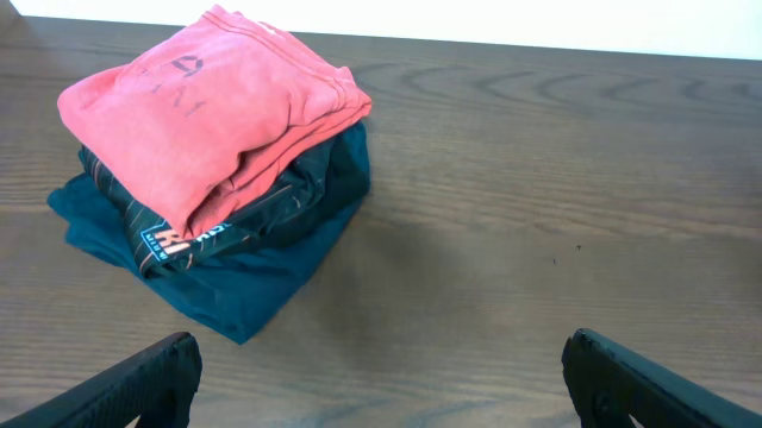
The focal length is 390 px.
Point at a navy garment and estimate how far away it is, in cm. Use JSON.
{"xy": [231, 291], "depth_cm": 33.5}
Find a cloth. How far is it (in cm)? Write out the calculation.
Position in the image: (231, 90)
Edge pixels: (117, 178), (297, 39)
Apparent size = sqrt((297 - 117)^2 + (178 - 39)^2) = 227 px
True size ≈ 20.6 cm
Distance = focal length * true size / apparent size = 390 * 20.6 / 227 = 35.4 cm
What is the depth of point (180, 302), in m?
0.355
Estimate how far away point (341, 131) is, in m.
0.388
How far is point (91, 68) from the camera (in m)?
0.553
